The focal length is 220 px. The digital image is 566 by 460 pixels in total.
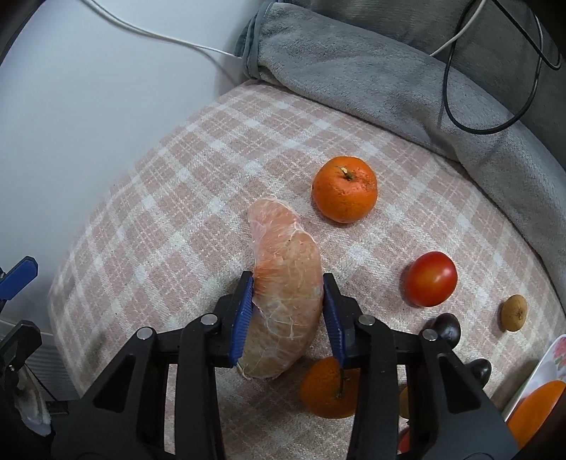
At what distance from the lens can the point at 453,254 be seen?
0.390 ft

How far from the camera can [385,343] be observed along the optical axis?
0.206 feet

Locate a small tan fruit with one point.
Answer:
[514,313]

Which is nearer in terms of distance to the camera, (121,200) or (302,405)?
(302,405)

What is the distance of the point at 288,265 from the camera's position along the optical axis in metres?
0.106

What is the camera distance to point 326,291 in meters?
0.102

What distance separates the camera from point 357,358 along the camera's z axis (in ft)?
0.207

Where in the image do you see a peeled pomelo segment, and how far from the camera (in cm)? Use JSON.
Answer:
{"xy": [283, 255], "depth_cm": 11.0}

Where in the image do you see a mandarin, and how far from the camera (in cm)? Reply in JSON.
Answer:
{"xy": [345, 194], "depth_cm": 11.6}

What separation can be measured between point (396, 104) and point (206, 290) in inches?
8.02

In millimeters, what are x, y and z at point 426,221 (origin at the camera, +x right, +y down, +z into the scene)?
(100, -1, 131)

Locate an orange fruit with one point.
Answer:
(538, 410)

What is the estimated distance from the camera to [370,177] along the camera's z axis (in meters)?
0.118

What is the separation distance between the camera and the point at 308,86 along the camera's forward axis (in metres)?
0.183

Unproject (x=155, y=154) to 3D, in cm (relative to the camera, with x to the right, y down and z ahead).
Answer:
(-13.3, -7.1, 18.8)

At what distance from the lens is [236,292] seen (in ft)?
0.318

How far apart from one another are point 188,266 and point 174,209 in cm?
5.0

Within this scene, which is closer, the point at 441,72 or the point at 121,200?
the point at 441,72

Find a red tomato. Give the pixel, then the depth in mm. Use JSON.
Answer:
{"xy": [430, 279], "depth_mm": 95}

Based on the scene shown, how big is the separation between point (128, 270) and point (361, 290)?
167 mm

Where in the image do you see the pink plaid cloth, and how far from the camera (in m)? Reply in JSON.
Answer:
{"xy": [177, 212], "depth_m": 0.153}

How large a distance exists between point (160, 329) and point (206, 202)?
0.320ft

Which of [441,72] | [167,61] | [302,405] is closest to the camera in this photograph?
[302,405]
